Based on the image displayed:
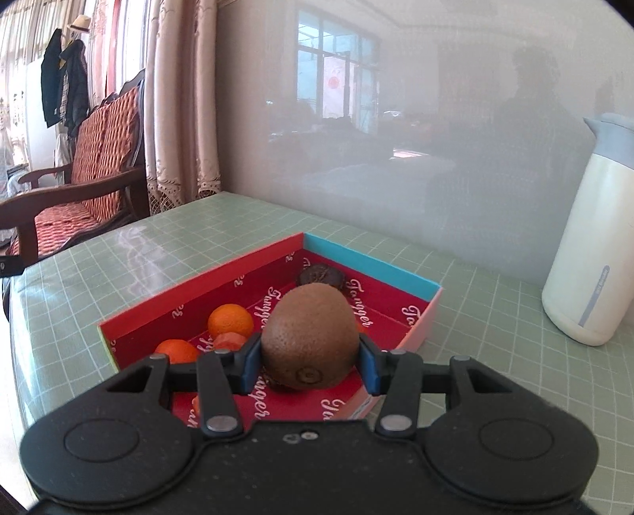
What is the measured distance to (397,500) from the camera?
36 millimetres

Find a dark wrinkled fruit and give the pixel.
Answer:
[319,275]

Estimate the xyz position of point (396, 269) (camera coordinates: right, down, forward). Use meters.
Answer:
(0.079, 0.001, 0.264)

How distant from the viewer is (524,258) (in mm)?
355

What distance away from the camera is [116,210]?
0.770m

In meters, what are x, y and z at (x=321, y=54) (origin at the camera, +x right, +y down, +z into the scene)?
(0.020, -0.394, 0.438)

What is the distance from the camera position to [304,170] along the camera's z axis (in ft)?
1.843

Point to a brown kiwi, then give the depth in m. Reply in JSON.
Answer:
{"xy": [309, 335], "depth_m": 0.109}

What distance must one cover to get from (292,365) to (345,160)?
45.6 cm

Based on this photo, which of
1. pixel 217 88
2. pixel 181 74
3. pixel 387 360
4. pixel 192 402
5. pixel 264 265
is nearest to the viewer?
pixel 387 360

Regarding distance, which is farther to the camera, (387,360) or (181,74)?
(181,74)

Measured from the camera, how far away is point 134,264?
364mm

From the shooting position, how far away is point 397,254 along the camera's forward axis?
1.332ft

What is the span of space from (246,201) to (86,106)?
1.853 m

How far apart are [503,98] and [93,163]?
4.808 ft

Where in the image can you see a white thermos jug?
[591,254]

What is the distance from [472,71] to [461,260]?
0.929 ft

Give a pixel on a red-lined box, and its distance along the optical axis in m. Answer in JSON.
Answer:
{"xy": [198, 283], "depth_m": 0.240}

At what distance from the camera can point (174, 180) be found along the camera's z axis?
649 mm

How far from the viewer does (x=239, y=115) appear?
61.9 centimetres

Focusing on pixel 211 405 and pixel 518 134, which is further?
pixel 518 134
